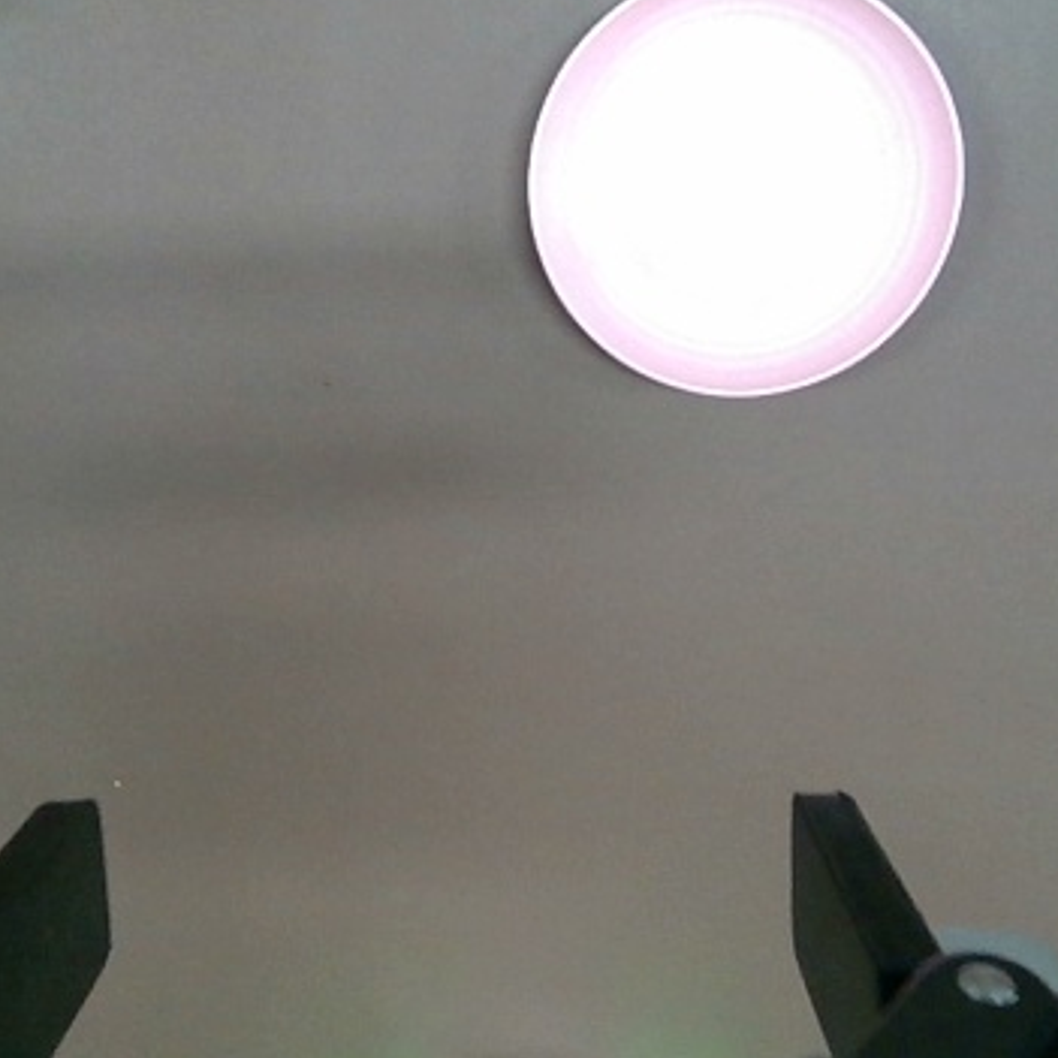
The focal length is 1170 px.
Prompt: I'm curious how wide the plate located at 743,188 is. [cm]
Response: About 19.7 centimeters across.

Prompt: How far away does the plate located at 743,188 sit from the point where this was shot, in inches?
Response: I'd estimate 21.5 inches.

